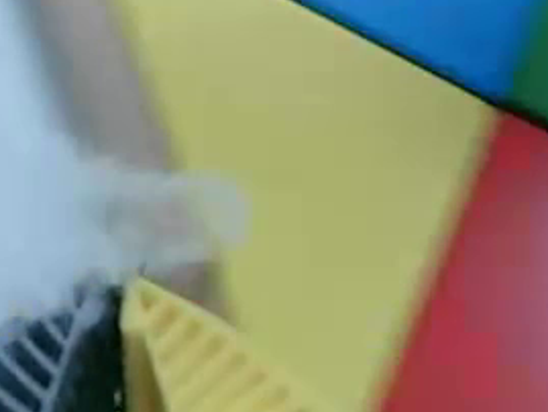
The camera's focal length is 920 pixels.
1. camera to the point at [137, 88] longer than camera to the point at [216, 388]? Return JSON.
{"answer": true}
2. Estimate the real-world distance between the point at [31, 233] and the point at [137, 88]. [cm] Return JSON.
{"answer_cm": 2.8}
3. What's the straight distance from the point at [540, 247] over to the point at [216, 388]? [cm] Return JSON.
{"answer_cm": 6.0}
